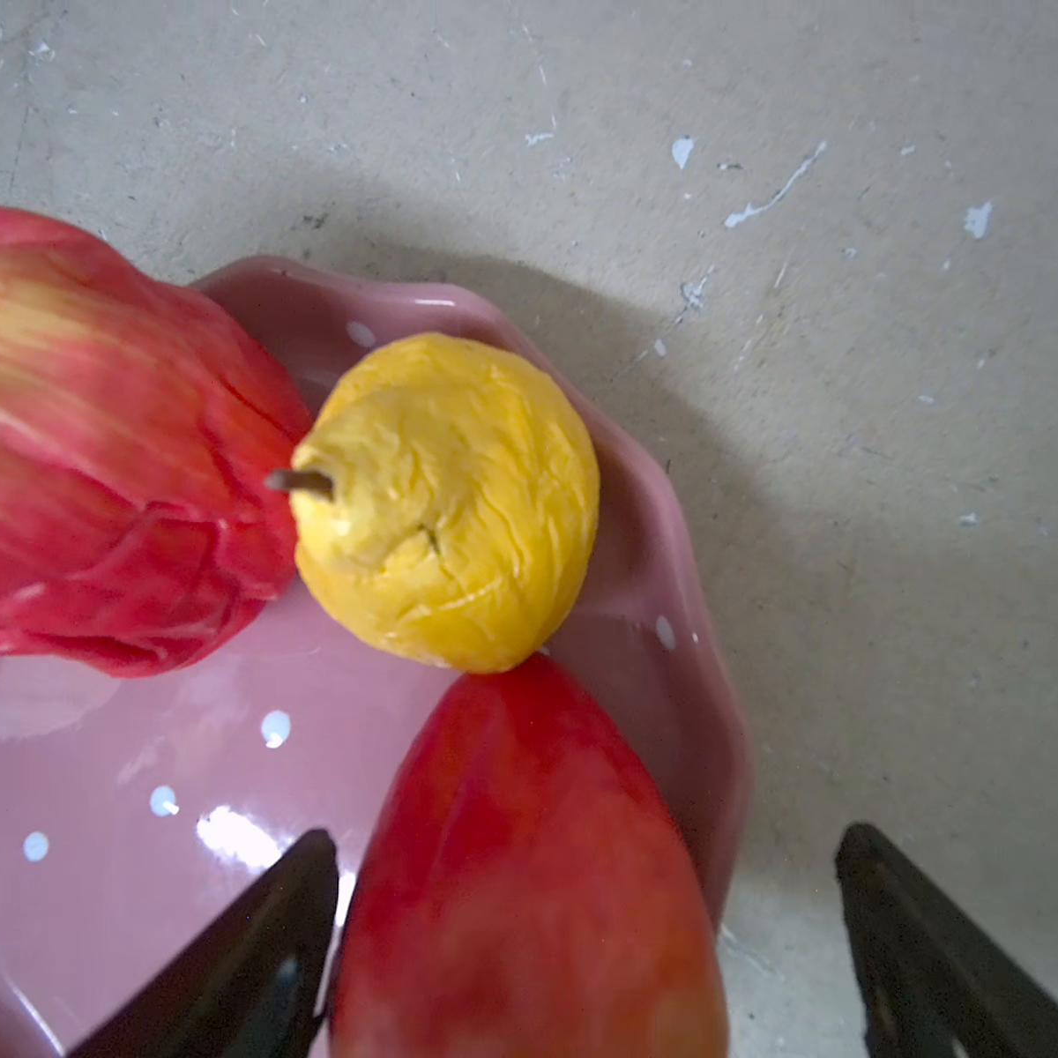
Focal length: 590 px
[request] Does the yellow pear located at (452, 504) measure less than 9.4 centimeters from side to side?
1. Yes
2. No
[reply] 1
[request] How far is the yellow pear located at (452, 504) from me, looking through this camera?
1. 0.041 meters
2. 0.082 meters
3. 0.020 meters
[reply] 2
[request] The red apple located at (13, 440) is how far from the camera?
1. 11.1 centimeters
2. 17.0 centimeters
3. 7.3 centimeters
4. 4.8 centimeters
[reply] 3
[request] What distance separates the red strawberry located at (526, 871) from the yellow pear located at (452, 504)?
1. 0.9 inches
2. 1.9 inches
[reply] 2
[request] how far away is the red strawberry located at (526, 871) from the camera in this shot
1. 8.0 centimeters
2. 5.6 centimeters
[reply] 1
